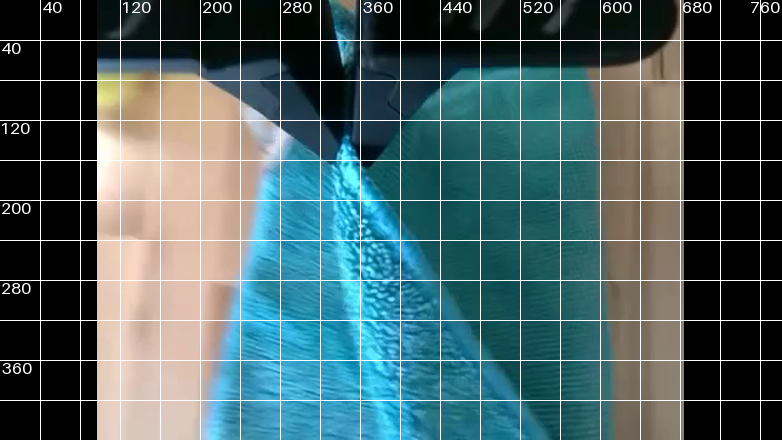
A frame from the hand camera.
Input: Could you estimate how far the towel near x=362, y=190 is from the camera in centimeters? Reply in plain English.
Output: The towel near x=362, y=190 lies at roughly 11.0 cm from the camera.
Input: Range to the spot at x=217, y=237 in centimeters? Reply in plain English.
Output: The spot at x=217, y=237 has a depth from the camera of 18.5 cm.
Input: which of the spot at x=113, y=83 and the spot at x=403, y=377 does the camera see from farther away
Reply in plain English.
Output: Between the spot at x=113, y=83 and the spot at x=403, y=377, the greater distance from the camera belongs to the spot at x=113, y=83.
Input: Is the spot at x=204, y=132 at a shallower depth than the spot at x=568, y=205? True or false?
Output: false
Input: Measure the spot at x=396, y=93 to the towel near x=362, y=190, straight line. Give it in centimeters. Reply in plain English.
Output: Straight-line distance, the spot at x=396, y=93 to the towel near x=362, y=190: 4.8 cm.
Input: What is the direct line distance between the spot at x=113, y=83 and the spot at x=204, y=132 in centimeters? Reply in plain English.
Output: Going straight from the spot at x=113, y=83 to the spot at x=204, y=132 covers 6.6 cm.
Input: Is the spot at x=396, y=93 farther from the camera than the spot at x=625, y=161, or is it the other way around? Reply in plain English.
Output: Of the spot at x=396, y=93 and the spot at x=625, y=161, the camera is farther from the spot at x=625, y=161.
